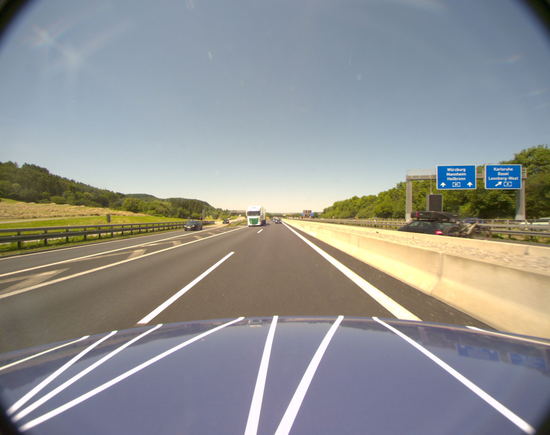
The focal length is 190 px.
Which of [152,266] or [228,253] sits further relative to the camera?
[228,253]

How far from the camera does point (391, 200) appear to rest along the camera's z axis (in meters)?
69.7

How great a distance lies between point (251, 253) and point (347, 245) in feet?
14.1

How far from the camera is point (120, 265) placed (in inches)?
292

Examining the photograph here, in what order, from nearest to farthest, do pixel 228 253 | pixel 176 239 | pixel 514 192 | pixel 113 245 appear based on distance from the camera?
pixel 228 253 < pixel 113 245 < pixel 176 239 < pixel 514 192

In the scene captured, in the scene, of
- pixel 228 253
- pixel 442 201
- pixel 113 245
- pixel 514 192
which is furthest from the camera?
pixel 514 192

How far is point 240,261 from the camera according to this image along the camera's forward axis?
761 centimetres

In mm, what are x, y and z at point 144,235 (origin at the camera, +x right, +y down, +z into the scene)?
(-13955, 1661, 20481)

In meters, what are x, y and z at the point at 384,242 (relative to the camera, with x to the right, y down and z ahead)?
(4.23, 0.89, 7.56)

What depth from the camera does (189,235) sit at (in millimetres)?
20976

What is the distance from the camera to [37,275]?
646 cm

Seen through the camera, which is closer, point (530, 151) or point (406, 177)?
point (406, 177)

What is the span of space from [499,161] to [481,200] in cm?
2115

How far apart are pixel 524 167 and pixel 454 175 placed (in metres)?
16.9

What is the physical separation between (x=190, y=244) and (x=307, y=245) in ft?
26.4

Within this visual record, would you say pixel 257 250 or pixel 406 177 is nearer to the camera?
pixel 257 250

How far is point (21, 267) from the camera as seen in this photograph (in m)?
7.53

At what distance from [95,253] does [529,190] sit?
2131 inches

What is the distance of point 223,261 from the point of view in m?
7.56

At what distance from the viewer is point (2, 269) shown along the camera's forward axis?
24.4 ft

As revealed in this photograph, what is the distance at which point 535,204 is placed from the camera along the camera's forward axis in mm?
28960

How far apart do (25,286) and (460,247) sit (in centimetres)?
1243

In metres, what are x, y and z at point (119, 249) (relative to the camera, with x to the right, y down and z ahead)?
(-9.61, 1.81, 11.82)
